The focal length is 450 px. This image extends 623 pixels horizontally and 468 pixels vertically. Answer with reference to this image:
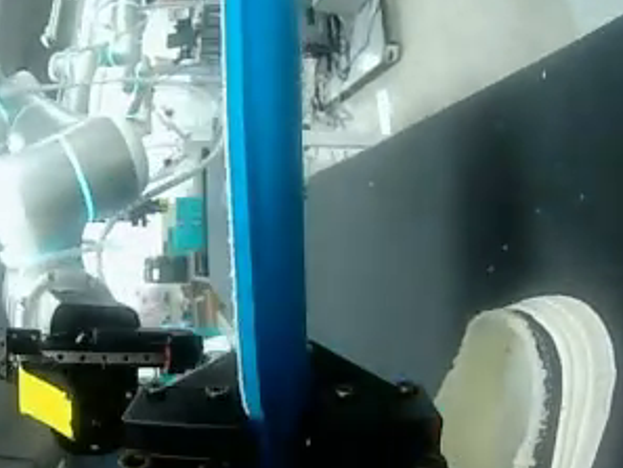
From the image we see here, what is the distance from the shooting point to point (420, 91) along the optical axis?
1.546 metres

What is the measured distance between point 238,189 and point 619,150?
0.181 metres

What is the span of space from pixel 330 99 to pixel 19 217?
2.046 m

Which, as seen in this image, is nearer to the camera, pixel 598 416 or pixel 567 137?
pixel 598 416

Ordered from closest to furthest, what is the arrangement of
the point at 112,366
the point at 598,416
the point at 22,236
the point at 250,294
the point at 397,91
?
the point at 250,294 → the point at 598,416 → the point at 112,366 → the point at 22,236 → the point at 397,91

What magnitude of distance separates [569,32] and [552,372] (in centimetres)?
99.4

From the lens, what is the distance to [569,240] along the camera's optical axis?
0.199 metres

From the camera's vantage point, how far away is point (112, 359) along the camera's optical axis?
0.805 ft

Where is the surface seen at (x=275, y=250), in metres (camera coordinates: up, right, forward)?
(-0.003, -0.006, 0.074)

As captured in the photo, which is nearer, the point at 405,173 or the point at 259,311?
the point at 259,311

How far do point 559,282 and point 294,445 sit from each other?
0.600 ft

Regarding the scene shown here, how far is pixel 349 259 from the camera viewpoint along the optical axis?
1.588 ft

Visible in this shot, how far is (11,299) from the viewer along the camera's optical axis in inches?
12.79

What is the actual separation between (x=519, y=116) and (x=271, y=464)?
224 millimetres

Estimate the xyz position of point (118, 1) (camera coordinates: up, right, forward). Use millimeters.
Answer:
(927, -771, 1482)

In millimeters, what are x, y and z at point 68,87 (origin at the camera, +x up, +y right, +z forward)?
(454, -772, 1201)

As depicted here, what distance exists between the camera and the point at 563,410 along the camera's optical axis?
17.0cm

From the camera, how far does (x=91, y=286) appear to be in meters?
0.341

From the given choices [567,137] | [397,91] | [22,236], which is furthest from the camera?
[397,91]

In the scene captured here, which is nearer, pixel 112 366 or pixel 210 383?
pixel 210 383

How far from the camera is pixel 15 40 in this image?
10.109ft

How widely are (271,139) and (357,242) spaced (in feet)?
1.291

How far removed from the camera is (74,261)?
0.362 metres
